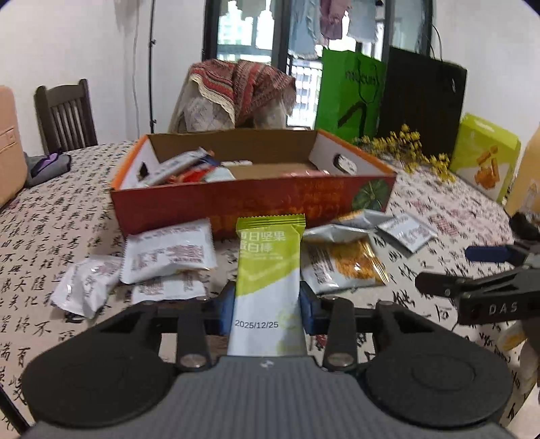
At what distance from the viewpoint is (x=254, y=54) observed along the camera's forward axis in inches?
94.15

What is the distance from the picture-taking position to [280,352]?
0.107 metres

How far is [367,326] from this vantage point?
91 millimetres

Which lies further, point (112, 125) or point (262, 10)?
point (262, 10)

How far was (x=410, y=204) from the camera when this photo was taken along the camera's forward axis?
0.378 m

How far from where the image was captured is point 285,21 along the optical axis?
5.016ft

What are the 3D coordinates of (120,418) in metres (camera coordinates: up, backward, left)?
(-0.040, -0.033, 0.030)

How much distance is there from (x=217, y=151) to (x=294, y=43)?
242.6 cm

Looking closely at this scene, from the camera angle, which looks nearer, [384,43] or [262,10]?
[384,43]

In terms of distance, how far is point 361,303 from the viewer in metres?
0.203

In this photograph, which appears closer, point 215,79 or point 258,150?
point 258,150

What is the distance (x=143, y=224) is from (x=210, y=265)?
8.6cm

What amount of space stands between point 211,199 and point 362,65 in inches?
22.56

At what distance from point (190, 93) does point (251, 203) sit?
105.6cm

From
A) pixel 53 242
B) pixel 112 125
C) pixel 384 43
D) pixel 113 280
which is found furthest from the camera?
pixel 384 43

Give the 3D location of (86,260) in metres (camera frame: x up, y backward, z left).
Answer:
(-0.037, -0.210, 0.187)

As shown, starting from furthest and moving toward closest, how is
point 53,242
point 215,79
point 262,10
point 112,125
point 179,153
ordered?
1. point 262,10
2. point 112,125
3. point 215,79
4. point 179,153
5. point 53,242

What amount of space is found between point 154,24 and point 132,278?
1.776 meters

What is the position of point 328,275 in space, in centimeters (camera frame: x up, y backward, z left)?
(-4.4, -21.9, -5.5)

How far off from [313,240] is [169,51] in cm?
176.8

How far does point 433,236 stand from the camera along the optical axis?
11.38 inches

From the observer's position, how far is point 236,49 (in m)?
2.266

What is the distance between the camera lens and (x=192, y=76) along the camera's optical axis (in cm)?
100.3
